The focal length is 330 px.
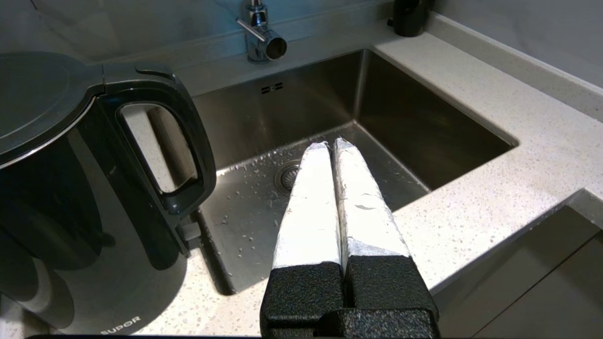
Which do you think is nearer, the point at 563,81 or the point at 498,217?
the point at 498,217

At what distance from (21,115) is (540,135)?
0.651 meters

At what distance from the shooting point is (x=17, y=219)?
7.46 inches

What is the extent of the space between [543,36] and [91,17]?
791 mm

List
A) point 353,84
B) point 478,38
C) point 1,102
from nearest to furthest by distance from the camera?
point 1,102, point 478,38, point 353,84

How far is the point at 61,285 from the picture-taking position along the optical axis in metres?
0.240

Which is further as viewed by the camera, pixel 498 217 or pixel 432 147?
pixel 432 147

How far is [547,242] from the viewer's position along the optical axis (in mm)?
545

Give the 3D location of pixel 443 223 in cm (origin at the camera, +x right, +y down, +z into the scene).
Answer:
(18.0, 6.9, 41.1)

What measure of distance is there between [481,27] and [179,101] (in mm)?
694

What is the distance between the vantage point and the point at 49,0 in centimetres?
48.9

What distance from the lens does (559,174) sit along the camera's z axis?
0.470 metres

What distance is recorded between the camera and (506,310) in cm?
69.5

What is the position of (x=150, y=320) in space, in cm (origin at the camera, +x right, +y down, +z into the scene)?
(-15.1, 15.1, 32.4)

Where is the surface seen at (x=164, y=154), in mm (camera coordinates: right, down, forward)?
(-214, -23, 509)

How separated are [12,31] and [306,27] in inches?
20.87

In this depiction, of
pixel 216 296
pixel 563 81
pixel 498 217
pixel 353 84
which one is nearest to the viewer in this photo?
pixel 216 296

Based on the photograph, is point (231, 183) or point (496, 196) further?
point (231, 183)

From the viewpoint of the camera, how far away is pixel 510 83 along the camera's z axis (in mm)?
633

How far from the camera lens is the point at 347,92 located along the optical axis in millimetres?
810

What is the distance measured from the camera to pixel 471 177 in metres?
0.465

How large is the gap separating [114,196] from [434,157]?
62.0 cm

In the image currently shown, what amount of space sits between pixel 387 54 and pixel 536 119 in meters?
0.314
